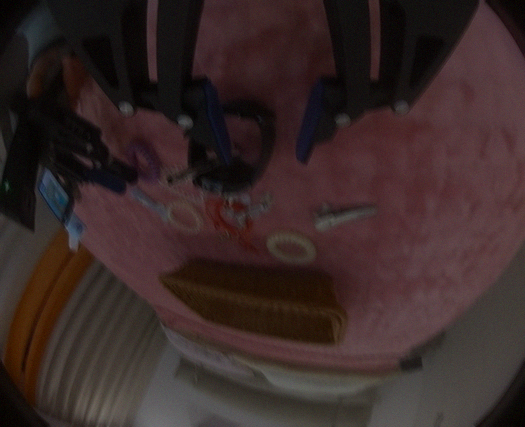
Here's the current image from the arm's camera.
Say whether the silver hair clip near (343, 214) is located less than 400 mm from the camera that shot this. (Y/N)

Y.

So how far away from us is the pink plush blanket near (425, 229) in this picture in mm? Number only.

142

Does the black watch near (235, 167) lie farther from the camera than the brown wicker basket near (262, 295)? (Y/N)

N.

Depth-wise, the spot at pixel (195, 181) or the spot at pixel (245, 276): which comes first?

spot at pixel (195, 181)

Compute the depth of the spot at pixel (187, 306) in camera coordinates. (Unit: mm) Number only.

338

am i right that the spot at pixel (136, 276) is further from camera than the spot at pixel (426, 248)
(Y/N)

Y.

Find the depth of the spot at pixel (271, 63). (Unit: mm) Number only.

101

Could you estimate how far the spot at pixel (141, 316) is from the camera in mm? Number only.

1696

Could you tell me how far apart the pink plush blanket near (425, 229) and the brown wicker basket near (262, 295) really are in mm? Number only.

188

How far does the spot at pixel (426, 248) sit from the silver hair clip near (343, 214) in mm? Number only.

109

